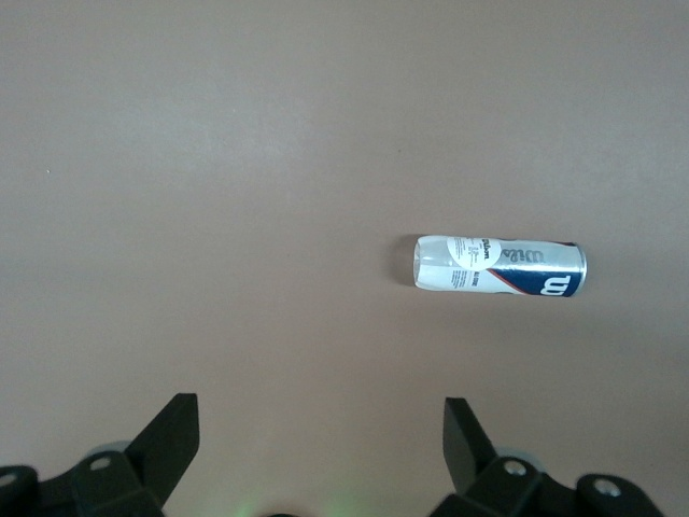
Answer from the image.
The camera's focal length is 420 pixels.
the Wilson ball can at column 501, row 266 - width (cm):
6.9
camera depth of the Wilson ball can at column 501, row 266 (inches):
20.9
